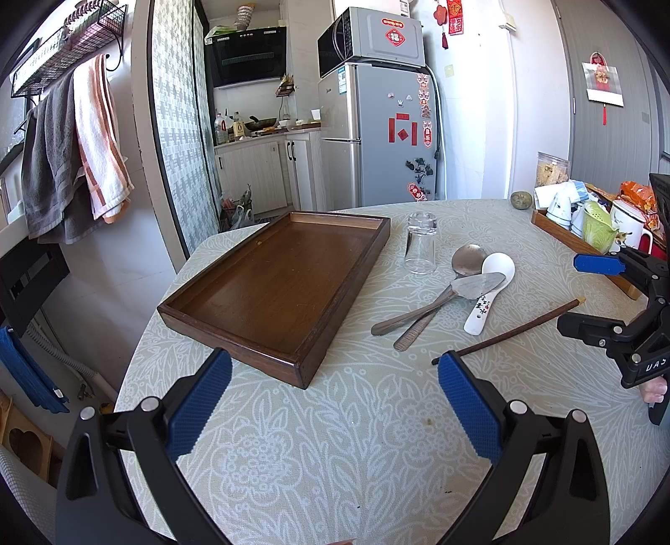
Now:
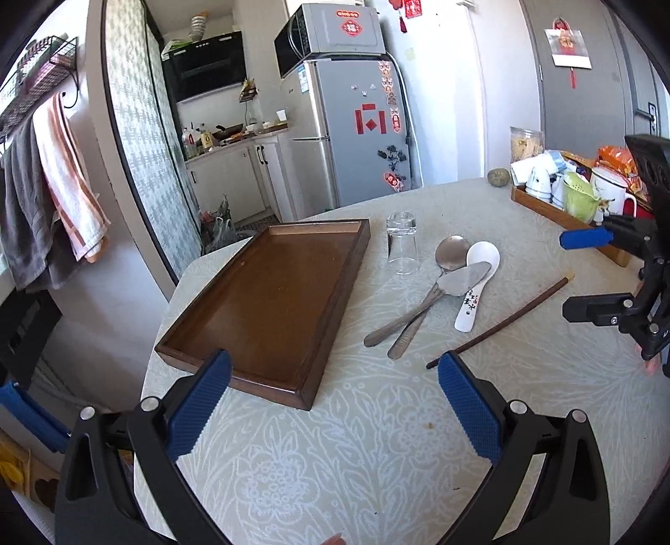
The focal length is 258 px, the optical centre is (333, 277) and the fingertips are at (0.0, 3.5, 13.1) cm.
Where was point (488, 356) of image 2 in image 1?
[494, 361]
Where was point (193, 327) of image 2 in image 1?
[200, 295]
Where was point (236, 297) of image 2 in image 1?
[248, 272]
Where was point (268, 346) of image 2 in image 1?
[273, 319]
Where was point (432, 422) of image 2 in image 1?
[431, 419]
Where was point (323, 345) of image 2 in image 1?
[328, 327]
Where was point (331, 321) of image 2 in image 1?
[339, 306]
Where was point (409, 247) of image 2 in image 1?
[427, 250]
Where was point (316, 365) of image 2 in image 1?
[318, 345]
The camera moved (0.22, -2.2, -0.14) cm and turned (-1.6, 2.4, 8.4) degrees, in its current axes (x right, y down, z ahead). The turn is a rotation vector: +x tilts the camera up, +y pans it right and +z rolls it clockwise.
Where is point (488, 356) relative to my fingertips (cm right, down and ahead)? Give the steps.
Same point in image 1: (494, 361)
Lens distortion: too large to triangulate
Depth by eye ≈ 18.1 cm
Right of the camera ≈ 13.1 cm
Down from the camera ≈ 6.6 cm
From the fingertips = (right, down, depth) - fingertips = (13.1, 6.6, 18.1) - (0.0, 3.5, 13.1) = (13.1, 3.1, 5.0) cm
Between the fingers? no
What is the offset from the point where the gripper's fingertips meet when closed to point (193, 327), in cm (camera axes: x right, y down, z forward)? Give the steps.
Same point in image 1: (200, 295)
Lens distortion: too large to triangulate
Depth by eye ≈ 25.8 cm
Right of the camera ≈ -15.8 cm
Down from the camera ≈ 5.6 cm
From the fingertips = (right, down, depth) - fingertips = (-15.8, 5.6, 25.8) - (0.0, 3.5, 13.1) = (-15.8, 2.1, 12.7) cm
Between the fingers? no
